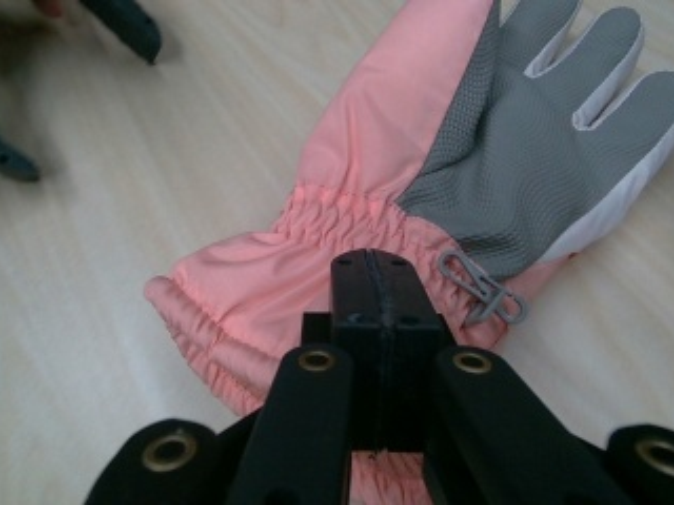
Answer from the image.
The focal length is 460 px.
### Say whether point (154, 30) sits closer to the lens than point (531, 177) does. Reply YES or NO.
NO

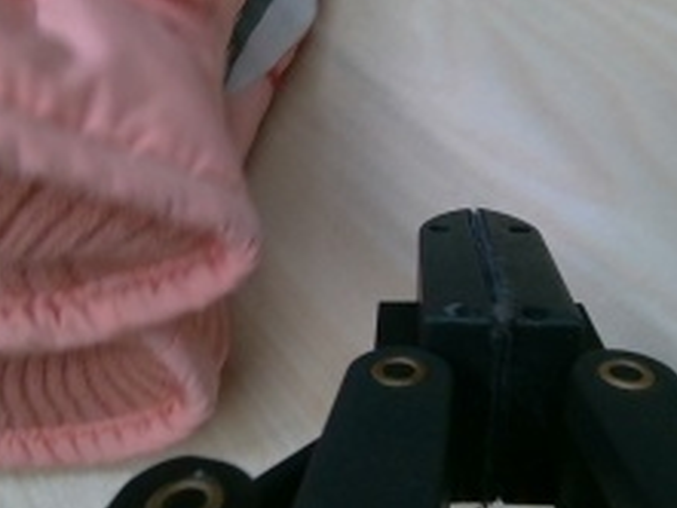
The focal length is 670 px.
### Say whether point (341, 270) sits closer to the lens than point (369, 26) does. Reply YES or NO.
YES

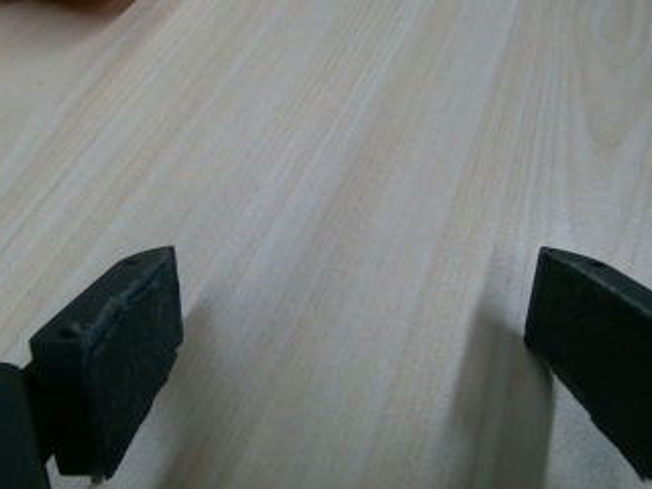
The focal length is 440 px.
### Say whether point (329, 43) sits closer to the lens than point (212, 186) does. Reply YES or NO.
NO

